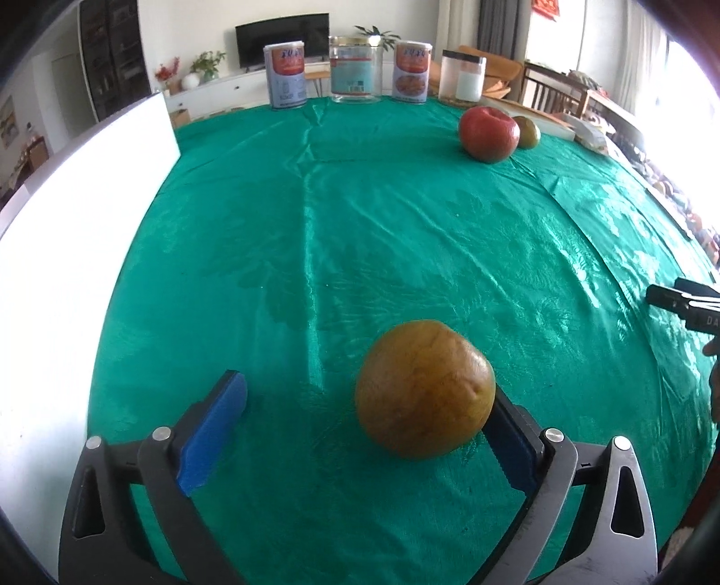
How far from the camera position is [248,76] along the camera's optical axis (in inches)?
69.88

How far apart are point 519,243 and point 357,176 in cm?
13.8

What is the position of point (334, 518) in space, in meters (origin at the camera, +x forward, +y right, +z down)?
(0.081, -0.008, 0.083)

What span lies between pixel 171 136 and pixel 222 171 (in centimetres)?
12.6

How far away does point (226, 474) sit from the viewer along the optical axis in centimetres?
8.8

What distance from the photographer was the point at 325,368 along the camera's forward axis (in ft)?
0.391

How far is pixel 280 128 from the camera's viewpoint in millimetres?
302

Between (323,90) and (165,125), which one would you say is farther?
(323,90)

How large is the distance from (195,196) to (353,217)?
0.496 feet

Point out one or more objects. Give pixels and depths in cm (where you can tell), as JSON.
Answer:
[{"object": "brown-yellow pear", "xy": [423, 389], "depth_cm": 7.4}, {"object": "white board", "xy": [68, 252]}]

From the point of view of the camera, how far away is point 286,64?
305 millimetres

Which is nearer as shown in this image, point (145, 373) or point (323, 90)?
point (145, 373)

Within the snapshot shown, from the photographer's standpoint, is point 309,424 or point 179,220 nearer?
point 309,424

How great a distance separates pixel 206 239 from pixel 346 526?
0.187 metres

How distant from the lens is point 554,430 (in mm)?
66

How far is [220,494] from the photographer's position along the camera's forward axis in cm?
8.2

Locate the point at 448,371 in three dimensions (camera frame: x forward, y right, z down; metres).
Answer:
(0.075, 0.026, 0.021)

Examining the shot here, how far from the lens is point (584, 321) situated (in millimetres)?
132
